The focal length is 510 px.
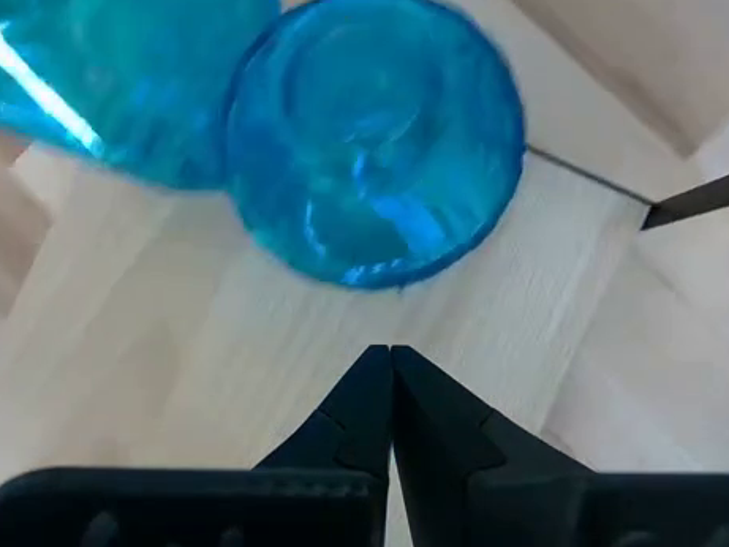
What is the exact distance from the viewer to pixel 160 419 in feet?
0.615

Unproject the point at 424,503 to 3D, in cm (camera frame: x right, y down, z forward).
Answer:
(0.9, 3.5, 7.7)

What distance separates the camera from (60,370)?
7.49 inches

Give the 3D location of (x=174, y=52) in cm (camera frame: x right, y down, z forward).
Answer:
(-4.0, -4.7, 10.7)

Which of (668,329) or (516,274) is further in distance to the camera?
(668,329)

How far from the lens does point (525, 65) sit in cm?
23.1

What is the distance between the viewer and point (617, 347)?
8.76 inches

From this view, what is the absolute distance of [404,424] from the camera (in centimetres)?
8.6

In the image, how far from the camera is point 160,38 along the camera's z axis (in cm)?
10.5

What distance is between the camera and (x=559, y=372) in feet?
0.596

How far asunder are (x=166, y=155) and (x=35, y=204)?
17.4cm

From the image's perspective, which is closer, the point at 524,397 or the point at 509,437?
the point at 509,437

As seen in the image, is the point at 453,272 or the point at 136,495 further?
the point at 453,272

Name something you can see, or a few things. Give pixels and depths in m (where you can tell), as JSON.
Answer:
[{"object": "plank", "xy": [219, 340], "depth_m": 0.188}, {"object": "vase", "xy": [373, 135]}]

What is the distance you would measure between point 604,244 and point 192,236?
0.149 meters

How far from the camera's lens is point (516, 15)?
0.232m

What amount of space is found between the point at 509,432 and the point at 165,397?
6.06 inches
